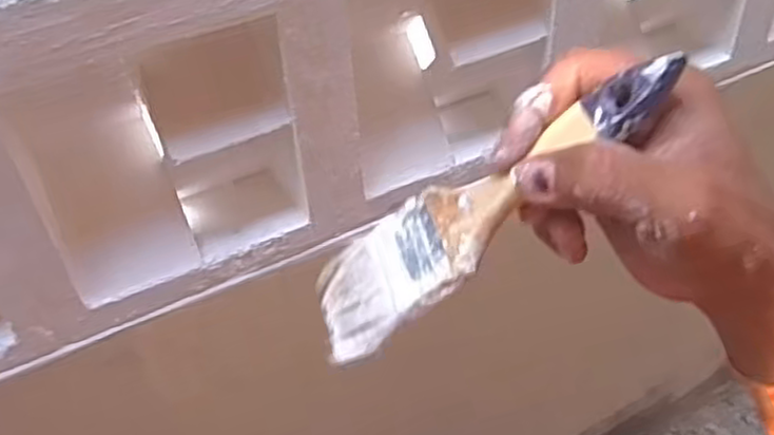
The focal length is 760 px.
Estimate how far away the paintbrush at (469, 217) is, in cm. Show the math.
Edge pixels: (325, 326), (681, 51)
Physical size across the line of sight ~ 19.2 cm
Size in pixels = sqrt((681 - 325)**2 + (326 - 51)**2) = 450 px
Distance = focal length * physical size / size in pixels = 760 * 19.2 / 450 = 32.4 cm
